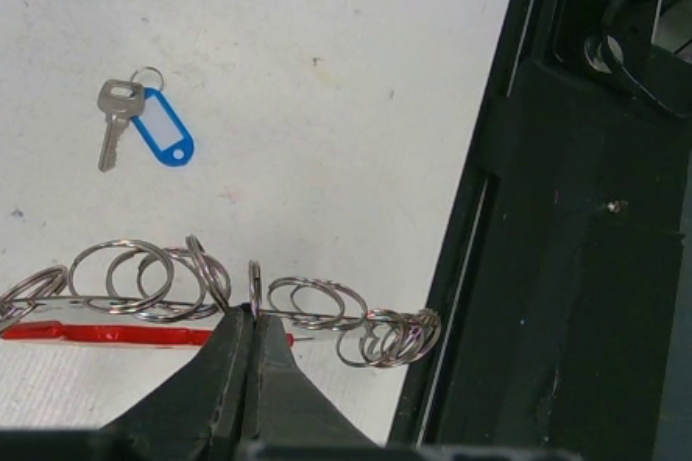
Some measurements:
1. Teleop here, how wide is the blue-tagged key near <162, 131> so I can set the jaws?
about 0.8 inches
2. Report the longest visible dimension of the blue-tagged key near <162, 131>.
about 1.6 inches
